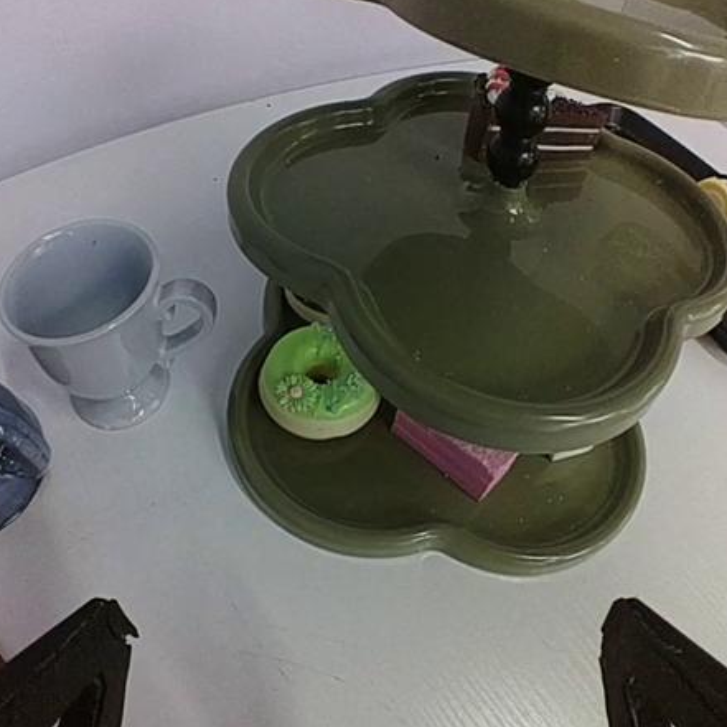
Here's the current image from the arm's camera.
- To close the gap between the white cup and the green doughnut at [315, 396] by moving only the white cup, which way should the arm slide it in the image, left or right?
Options: right | left
- right
- Turn this photo 90° to the right: does the green doughnut end up above or below the white cup?
Options: below | above
- below
